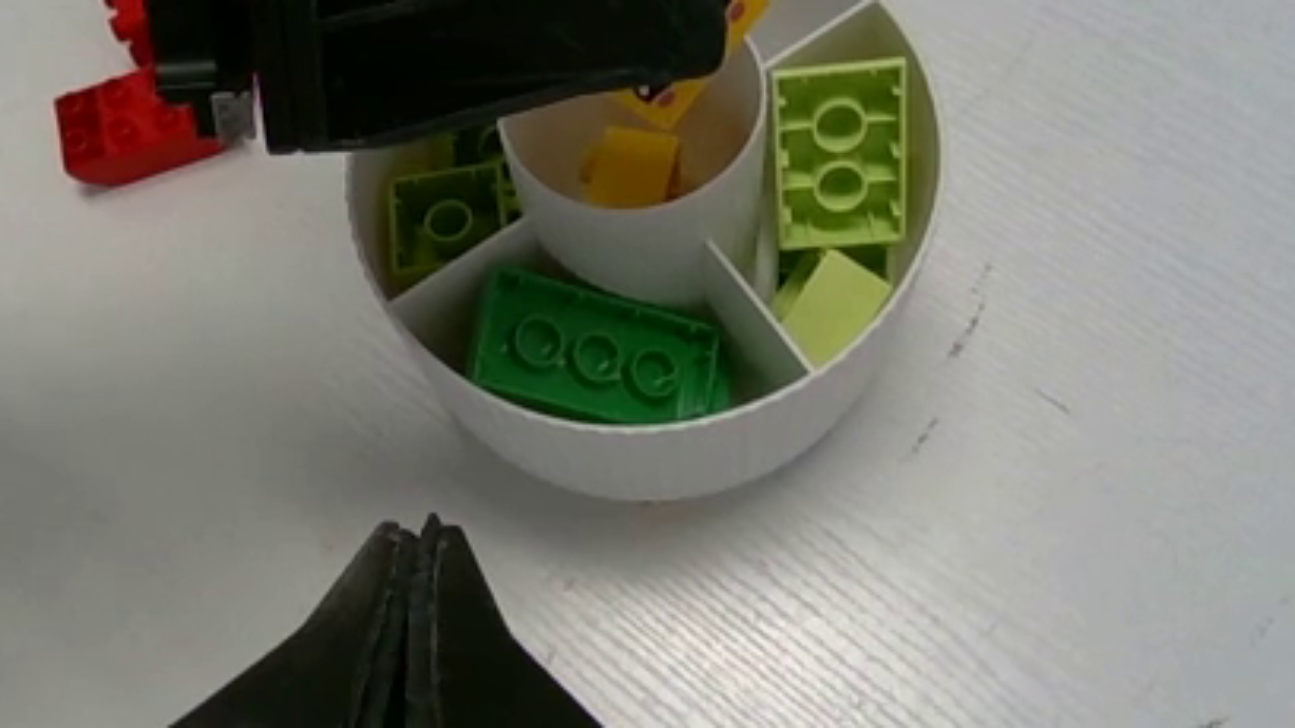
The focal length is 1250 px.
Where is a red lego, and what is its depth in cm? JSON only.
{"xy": [125, 137], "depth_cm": 42.9}
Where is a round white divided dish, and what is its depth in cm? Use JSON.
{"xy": [827, 20], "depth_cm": 32.8}
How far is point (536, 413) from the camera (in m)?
0.32
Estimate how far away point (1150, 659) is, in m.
0.34
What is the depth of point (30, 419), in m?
0.42
